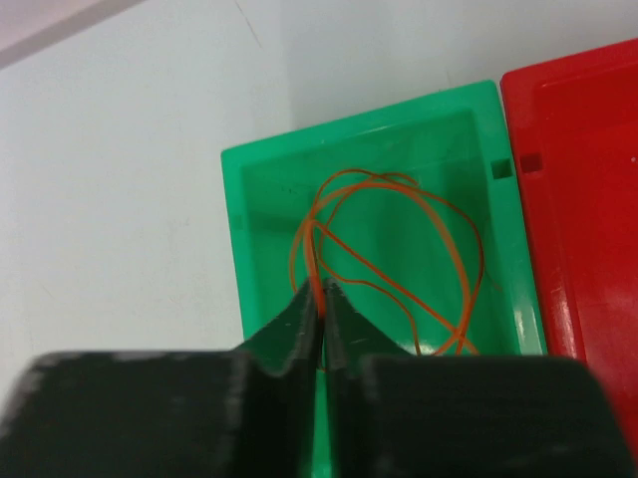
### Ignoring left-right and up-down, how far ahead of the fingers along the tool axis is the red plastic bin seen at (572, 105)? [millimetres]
About 59 millimetres along the axis.

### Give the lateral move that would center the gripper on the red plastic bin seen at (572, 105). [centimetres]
Around 10.1 centimetres right.

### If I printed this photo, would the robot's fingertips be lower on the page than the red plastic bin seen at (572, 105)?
Yes.

